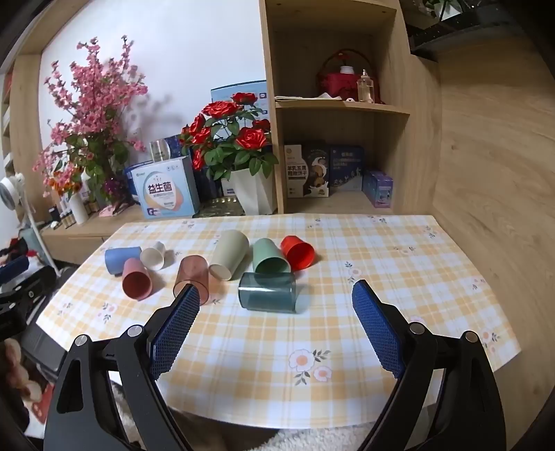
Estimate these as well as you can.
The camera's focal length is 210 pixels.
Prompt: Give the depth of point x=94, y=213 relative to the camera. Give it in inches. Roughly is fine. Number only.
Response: 43

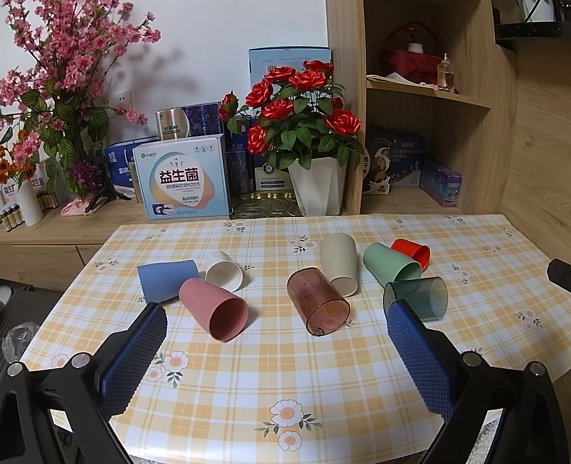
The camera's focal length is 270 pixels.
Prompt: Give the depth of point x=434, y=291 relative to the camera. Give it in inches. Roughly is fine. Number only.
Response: 15

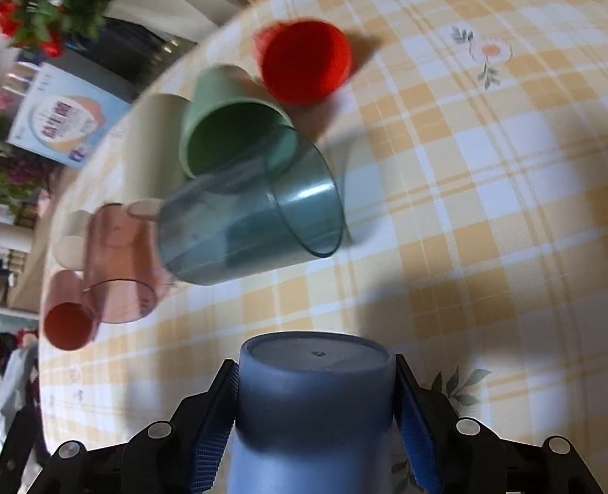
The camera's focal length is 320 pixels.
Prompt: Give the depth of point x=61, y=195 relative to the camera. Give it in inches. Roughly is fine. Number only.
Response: 31

